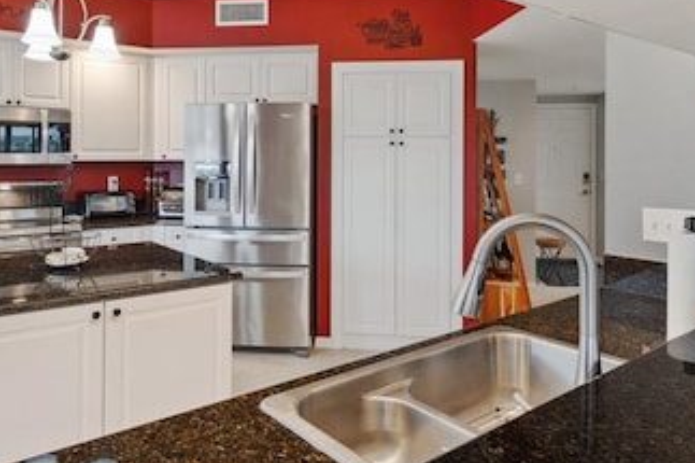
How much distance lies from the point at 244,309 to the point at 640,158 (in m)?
2.64

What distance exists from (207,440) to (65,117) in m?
3.46

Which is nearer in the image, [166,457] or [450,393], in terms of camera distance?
[166,457]

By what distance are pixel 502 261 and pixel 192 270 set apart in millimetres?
2653

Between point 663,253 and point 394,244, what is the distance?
2.12 meters

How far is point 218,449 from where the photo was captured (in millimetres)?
902

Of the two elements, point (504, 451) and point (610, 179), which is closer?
point (504, 451)

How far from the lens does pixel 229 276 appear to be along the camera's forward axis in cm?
236

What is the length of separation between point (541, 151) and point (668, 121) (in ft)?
19.1

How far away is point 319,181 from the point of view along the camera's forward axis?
13.1ft

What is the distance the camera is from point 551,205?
7390 mm

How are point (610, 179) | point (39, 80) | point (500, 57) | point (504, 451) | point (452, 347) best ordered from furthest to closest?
point (500, 57)
point (39, 80)
point (610, 179)
point (452, 347)
point (504, 451)

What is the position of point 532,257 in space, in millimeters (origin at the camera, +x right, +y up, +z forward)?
(2116, -236, 6788)

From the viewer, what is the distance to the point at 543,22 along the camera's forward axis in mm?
3312

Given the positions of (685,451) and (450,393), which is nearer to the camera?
(685,451)

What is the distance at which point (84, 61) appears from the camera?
3.75 meters

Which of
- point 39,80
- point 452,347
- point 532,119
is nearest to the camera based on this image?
point 452,347

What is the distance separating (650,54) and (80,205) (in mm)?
3751

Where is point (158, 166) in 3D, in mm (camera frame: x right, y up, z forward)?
(-1540, 543, 4410)

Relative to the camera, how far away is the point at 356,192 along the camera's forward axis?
3.95m

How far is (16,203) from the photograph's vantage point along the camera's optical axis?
3642 millimetres

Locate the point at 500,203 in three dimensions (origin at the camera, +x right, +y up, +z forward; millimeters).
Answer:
(1201, 261, 4588)

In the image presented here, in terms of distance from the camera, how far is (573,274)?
683 cm
